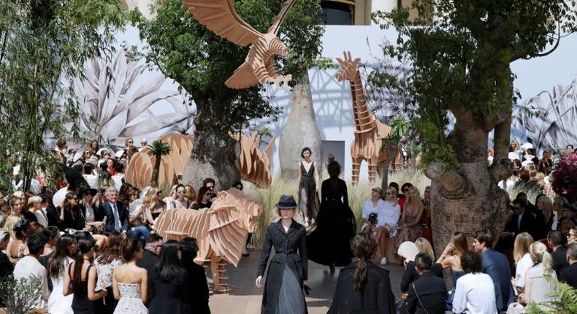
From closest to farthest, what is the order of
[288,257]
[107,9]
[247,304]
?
[288,257] < [247,304] < [107,9]

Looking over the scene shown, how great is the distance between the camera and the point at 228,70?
14.9m

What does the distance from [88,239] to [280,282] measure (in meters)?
1.92

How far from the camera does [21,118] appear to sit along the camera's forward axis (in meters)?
13.4

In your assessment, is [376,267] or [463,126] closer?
[376,267]

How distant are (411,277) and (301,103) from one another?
12.9 meters

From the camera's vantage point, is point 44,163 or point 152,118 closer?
point 44,163

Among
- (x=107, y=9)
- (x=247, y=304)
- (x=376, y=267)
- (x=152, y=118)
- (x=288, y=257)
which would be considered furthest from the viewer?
(x=152, y=118)

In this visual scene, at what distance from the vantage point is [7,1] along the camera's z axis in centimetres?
1288

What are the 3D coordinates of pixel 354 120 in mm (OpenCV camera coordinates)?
(1517, -847, 21625)

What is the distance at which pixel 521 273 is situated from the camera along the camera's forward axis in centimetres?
884

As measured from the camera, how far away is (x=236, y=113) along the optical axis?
1587 cm

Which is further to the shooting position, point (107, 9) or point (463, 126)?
point (107, 9)

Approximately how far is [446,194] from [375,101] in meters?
12.1

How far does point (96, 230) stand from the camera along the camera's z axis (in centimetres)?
1173

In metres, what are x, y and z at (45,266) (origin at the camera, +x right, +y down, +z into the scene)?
(-2.27, 1.03, 8.80)

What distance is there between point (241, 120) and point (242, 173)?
1.82m

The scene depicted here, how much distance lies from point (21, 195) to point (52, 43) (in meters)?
2.94

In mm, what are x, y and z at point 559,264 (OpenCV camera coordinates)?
(2462, 980, 8570)

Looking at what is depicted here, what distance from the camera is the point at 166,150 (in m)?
17.2

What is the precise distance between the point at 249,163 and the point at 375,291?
10224 millimetres

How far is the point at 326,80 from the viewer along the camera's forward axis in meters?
23.1

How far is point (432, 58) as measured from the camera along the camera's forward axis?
35.5 feet
